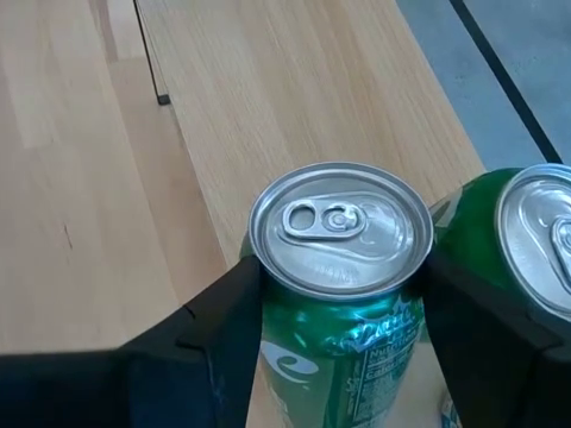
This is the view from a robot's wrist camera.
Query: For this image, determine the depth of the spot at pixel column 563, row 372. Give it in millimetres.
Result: 52
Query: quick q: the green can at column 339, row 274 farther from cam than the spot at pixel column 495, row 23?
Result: no
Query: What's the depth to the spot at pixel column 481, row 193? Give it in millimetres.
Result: 126
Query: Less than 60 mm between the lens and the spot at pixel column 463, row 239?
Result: no
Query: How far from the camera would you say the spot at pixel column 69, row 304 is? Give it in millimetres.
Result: 335
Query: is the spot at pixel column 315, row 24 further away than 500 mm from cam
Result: no
